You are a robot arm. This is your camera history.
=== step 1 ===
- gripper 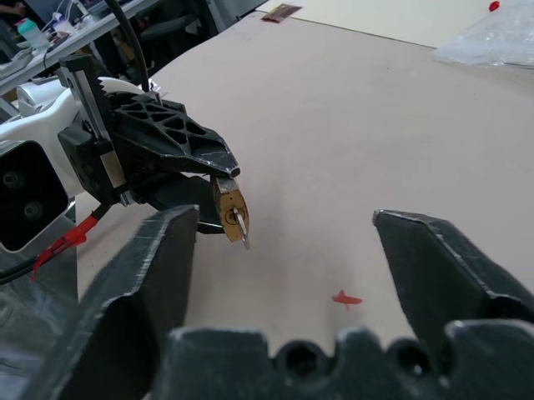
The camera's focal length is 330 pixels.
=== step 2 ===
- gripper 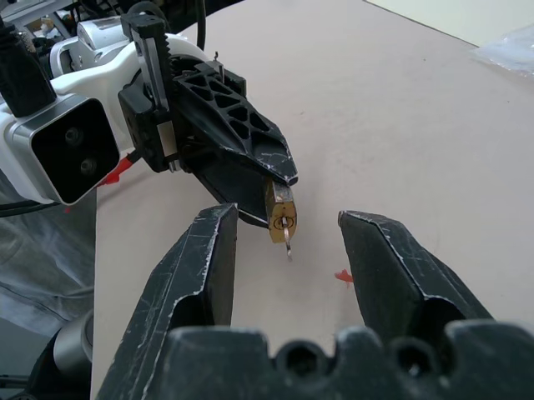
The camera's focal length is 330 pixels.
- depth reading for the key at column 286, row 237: 0.125 m
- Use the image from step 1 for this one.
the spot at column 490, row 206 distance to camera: 0.181 m
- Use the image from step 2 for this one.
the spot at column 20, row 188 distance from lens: 0.147 m
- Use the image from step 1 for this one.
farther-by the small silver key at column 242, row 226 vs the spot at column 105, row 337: 0.075 m
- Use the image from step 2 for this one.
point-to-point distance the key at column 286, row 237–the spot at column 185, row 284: 0.067 m
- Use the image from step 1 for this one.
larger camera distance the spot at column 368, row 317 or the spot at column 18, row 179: the spot at column 368, row 317
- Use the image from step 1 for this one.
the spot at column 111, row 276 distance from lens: 0.063 m
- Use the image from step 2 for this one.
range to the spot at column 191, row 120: 0.143 m
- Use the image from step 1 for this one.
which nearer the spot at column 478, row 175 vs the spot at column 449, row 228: the spot at column 449, row 228
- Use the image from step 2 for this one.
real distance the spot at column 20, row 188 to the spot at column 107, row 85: 0.062 m
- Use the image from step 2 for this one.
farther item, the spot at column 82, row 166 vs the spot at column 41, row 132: the spot at column 82, row 166
